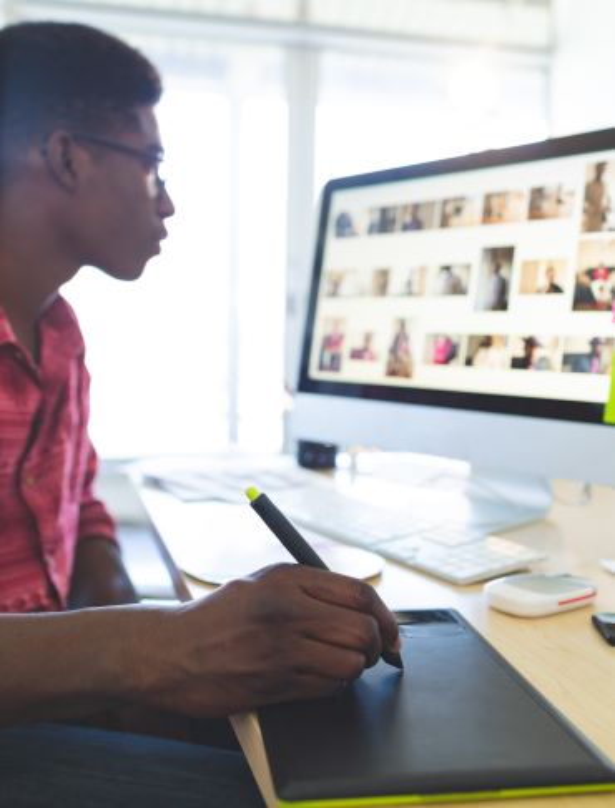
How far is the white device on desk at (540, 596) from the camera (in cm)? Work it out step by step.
Endpoints: (484, 595), (596, 595)
Real size ≈ 10.0 cm
Size in pixels = 596 - 484 = 112 px
Focal length ≈ 760 px
Depth = focal length * real size / size in pixels = 760 * 10.0 / 112 = 67.9 cm
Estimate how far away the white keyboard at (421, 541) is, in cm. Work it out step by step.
Endpoints: (290, 489), (517, 572)
Real size ≈ 27.6 cm
Size in pixels = sqrt((517 - 290)^2 + (572 - 489)^2) = 242 px
Depth = focal length * real size / size in pixels = 760 * 27.6 / 242 = 86.7 cm
